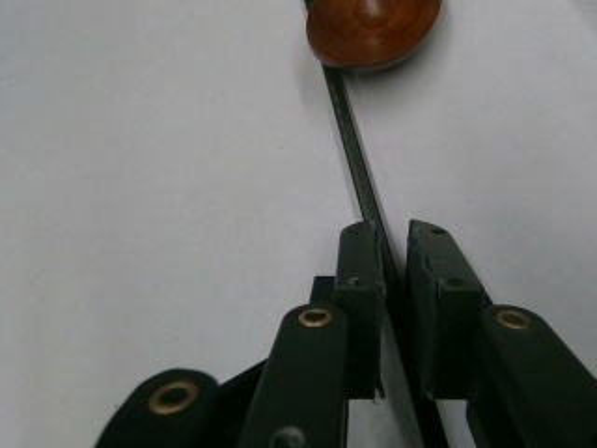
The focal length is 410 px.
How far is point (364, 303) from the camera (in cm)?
6.9
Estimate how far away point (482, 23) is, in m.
0.143
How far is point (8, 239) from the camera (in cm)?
12.1
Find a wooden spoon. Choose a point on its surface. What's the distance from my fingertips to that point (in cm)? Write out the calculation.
Where the fingertips would meet: at (382, 247), depth ≈ 11.2 cm
Wooden spoon: at (366, 32), depth ≈ 13.6 cm
Forward = object depth - fingertip depth = 13.6 - 11.2 = 2.4 cm
Right of the fingertips ≈ -0.3 cm
Down from the fingertips ≈ -7.1 cm
Distance = sqrt(forward^2 + right^2 + down^2) = sqrt(2.4^2 + (-0.3)^2 + (-7.1)^2) = 7.5 cm
